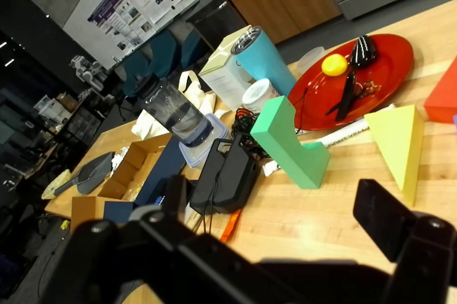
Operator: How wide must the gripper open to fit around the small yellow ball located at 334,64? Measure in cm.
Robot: Just about 5.5cm.
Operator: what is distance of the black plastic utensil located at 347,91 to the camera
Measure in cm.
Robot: The black plastic utensil located at 347,91 sits about 58.9cm away.
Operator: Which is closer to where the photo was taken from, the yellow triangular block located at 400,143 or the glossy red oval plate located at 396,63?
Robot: Pretty sure it's the yellow triangular block.
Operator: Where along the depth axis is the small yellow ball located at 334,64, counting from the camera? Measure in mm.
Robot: The depth is 664mm.
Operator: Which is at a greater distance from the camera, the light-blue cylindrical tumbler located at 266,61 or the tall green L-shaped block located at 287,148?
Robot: The light-blue cylindrical tumbler.
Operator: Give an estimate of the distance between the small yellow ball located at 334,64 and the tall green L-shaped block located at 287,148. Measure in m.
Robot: About 0.293m.
